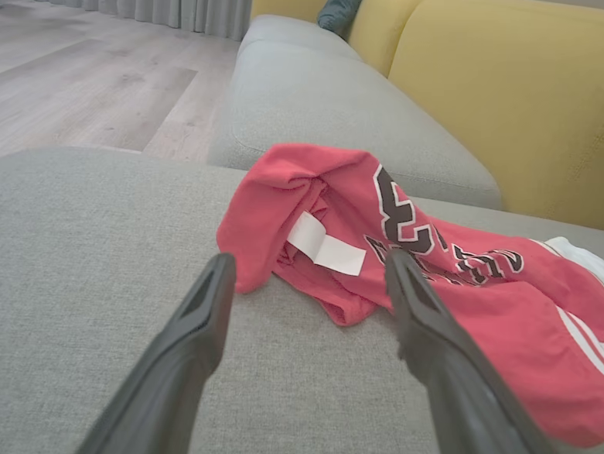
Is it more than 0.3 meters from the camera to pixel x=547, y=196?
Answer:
yes
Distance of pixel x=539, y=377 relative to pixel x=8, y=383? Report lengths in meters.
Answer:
0.291
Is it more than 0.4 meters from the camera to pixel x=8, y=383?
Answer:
no
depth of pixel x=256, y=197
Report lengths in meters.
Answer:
0.251
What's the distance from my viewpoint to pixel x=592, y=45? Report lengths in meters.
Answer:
0.634
